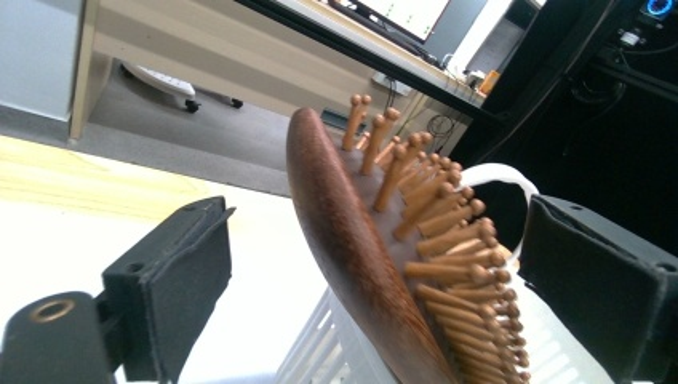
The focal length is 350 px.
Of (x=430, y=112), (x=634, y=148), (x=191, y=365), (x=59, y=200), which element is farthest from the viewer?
(x=430, y=112)

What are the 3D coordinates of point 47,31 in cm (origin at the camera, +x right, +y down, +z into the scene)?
(-80.6, -44.3, 94.9)

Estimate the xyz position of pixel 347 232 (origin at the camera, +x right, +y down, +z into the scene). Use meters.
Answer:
(0.001, 0.007, 0.064)

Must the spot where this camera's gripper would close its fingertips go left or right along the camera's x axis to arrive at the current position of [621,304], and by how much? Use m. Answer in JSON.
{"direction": "right", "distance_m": 0.045}

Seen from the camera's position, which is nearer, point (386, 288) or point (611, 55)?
point (386, 288)

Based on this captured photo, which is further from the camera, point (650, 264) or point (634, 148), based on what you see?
point (634, 148)

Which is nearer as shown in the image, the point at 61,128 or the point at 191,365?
the point at 191,365

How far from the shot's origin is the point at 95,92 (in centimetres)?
127.7

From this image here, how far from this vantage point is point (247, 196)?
1.157 feet

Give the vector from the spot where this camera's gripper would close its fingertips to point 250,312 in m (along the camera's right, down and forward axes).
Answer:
(-0.067, 0.070, 0.110)

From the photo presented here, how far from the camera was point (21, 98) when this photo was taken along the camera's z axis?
1.041 m

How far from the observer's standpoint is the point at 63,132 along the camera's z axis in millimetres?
1125

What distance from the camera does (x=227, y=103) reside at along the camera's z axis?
1.957 m

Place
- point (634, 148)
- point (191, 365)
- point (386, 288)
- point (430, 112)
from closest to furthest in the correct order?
point (386, 288), point (191, 365), point (634, 148), point (430, 112)

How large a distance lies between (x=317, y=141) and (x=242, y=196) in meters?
0.281

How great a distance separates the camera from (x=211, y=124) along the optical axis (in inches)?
66.60

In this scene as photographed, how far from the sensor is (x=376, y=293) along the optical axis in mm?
62

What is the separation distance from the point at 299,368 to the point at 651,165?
4.431 ft

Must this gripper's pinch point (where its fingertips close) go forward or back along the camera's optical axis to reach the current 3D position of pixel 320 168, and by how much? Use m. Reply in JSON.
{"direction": "back", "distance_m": 0.038}

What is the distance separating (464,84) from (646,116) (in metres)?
0.648

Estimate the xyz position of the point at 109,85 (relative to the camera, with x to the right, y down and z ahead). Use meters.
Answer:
(-1.012, -0.469, 1.513)

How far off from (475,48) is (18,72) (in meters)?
5.025

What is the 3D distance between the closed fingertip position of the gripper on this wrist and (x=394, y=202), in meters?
0.045

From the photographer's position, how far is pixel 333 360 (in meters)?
0.135

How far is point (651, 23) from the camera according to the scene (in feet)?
3.595

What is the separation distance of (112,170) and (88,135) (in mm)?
1160
